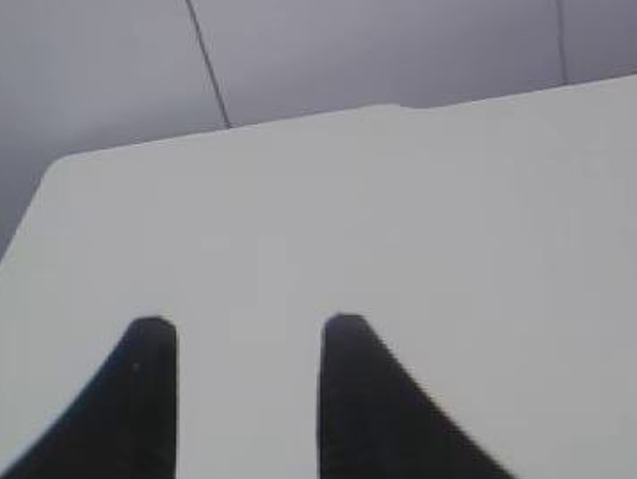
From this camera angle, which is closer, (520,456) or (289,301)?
(520,456)

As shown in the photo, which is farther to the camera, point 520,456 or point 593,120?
point 593,120

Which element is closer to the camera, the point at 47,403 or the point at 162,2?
the point at 47,403

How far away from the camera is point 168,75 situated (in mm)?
999

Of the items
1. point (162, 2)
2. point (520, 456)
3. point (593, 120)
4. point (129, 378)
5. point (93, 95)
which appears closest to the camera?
point (129, 378)

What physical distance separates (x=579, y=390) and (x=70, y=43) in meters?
0.653

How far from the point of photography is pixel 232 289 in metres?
0.783

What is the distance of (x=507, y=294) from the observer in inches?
27.94

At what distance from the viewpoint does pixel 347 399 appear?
0.322 ft

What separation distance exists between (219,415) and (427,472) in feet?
1.981

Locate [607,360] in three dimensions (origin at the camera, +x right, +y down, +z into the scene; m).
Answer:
(0.197, 0.081, 0.643)

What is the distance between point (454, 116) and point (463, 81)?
0.135 metres

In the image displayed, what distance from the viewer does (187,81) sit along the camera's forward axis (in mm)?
1005

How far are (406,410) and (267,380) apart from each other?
60.4 centimetres

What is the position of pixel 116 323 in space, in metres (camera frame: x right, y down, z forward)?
(-0.180, 0.075, 0.779)

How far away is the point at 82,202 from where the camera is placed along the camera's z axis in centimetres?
95.2

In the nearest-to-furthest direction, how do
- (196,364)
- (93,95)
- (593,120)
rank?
(196,364), (593,120), (93,95)

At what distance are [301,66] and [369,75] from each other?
3.20 inches

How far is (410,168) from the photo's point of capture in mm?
870

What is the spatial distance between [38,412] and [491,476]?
684mm

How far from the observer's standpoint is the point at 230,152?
0.966 meters

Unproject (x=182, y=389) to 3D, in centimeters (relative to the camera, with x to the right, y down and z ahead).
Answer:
(-10.8, 11.8, 70.1)

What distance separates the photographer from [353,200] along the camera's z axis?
2.781 ft
